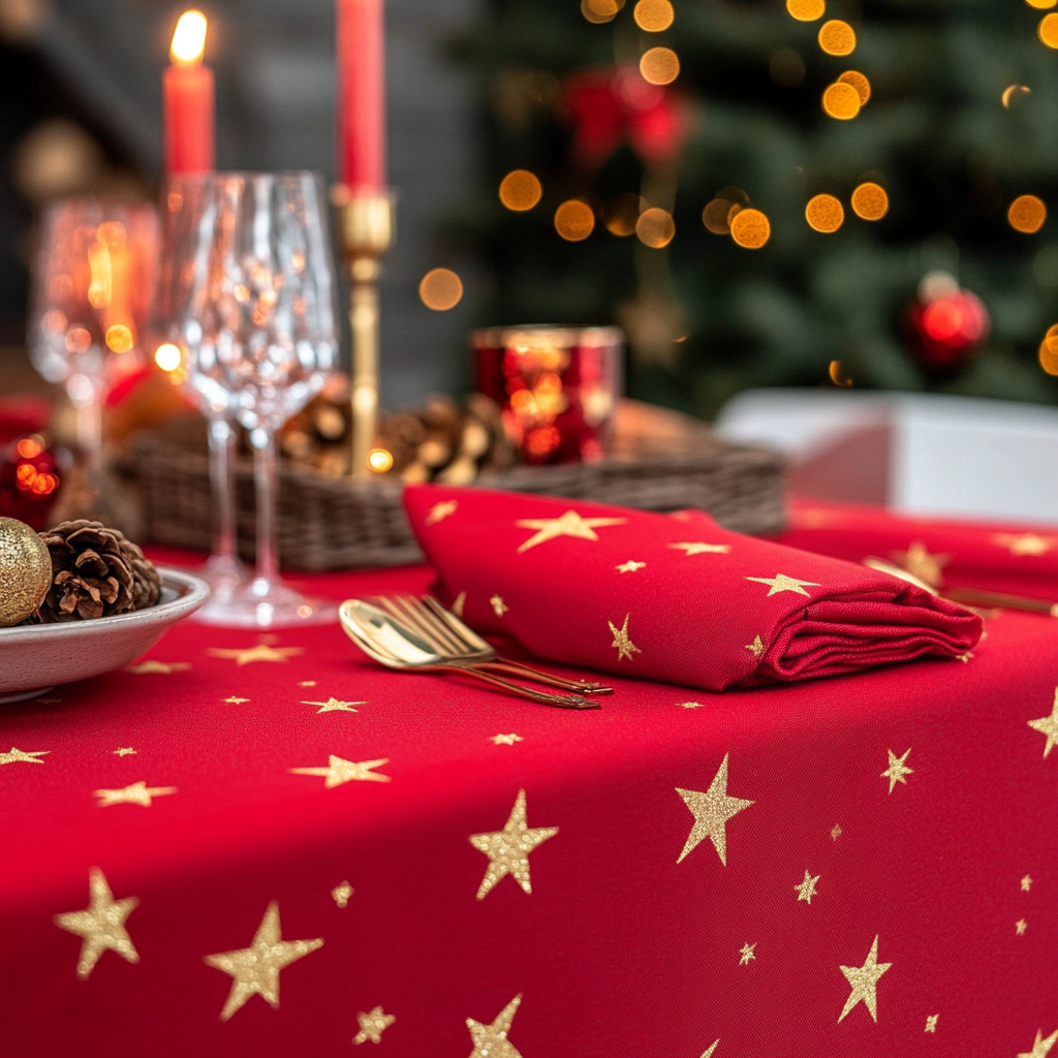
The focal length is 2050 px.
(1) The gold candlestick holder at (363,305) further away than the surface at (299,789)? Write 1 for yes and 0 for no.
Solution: 1
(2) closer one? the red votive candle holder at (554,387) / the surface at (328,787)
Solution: The surface at (328,787) is closer to the camera.
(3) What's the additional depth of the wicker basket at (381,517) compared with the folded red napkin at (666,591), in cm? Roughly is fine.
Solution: About 22 centimeters.
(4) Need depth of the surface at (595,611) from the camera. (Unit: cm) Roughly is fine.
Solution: Looks like 86 centimeters.
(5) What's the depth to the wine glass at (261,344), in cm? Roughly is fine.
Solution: 96 centimeters or so.
